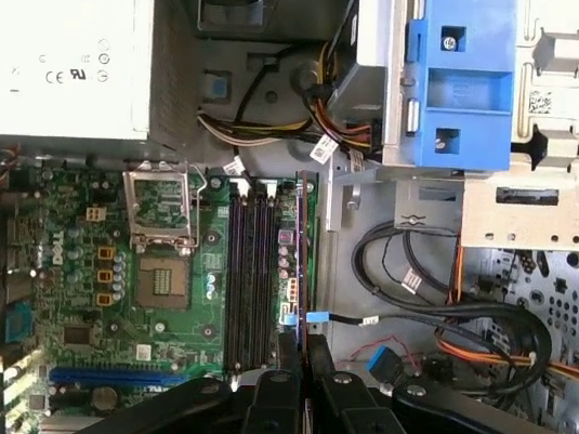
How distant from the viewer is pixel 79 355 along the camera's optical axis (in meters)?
0.338

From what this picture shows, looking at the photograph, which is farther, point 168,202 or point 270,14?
point 168,202

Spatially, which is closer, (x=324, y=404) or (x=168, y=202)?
(x=324, y=404)

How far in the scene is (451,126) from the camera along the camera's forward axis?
0.605ft

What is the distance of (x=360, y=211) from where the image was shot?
357 millimetres

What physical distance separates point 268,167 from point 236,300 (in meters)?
0.109

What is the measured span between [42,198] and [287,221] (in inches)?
7.63

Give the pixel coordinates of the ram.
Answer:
[300,264]

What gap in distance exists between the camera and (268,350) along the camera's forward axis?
1.116 ft

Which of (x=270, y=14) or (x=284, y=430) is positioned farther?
(x=270, y=14)

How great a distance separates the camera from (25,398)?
33.7cm

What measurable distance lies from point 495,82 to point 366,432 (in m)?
0.164

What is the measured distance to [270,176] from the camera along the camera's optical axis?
0.346 m

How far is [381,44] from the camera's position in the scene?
191 millimetres

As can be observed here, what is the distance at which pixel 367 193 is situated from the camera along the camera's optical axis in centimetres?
35.6

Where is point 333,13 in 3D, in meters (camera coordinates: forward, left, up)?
(0.254, -0.026, 0.121)

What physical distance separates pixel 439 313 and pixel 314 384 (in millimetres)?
232

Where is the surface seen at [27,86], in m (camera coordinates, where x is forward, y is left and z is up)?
(0.185, 0.117, 0.059)
